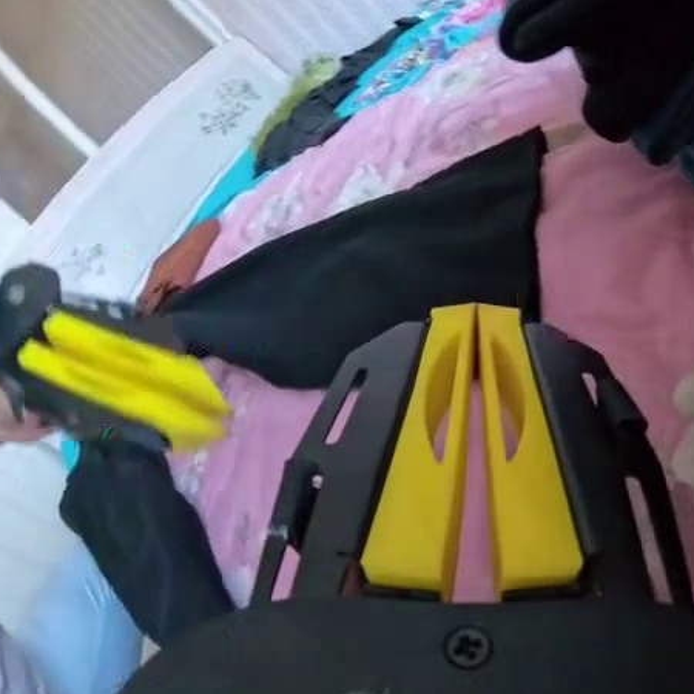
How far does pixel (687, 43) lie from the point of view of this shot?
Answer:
11.4 cm.
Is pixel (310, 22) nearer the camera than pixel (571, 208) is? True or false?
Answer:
False.
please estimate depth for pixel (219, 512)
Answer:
37.7 cm.
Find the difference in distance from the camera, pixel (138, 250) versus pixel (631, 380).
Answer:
146.0 cm.
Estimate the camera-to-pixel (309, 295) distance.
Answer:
44.7 cm.
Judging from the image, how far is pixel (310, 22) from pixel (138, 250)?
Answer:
133.5 cm.
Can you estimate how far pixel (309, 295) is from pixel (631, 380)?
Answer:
33.5 cm.
